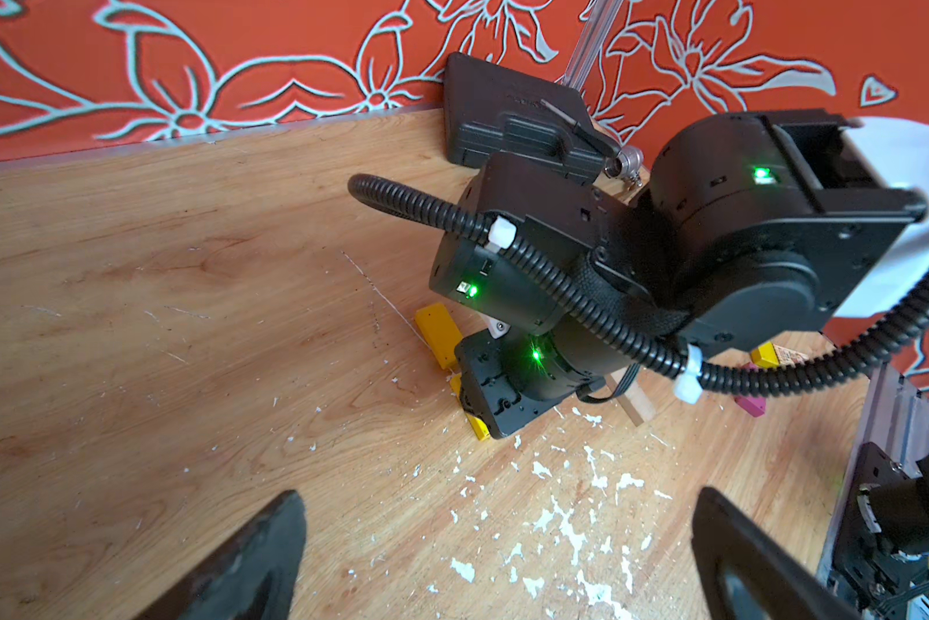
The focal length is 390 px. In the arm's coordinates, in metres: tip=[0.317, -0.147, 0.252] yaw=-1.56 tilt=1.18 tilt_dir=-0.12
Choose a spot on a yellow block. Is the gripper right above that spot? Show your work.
Yellow block: at (440, 331)
Going straight down, the gripper lands at: (395, 589)
Offset right in the image ≈ 0.010 m
Offset up in the image ≈ 0.189 m
Image right, in the arm's axes = (cos(yaw), sin(yaw)) = (cos(-1.56), sin(-1.56)) = (0.011, -1.000)
Image up, in the arm's axes = (-sin(yaw), cos(yaw)) = (1.000, 0.011)
Move = offset right × image right + offset up × image up = 0.010 × (0.011, -1.000) + 0.189 × (1.000, 0.011) = (0.189, -0.008) m
New position = tip + move = (0.317, -0.147) + (0.189, -0.008) = (0.506, -0.155) m
Distance to move = √(0.189² + (-0.008)²) = 0.189 m
Lined up (within 0.02 m)? 0.189 ≥ 0.02, so no
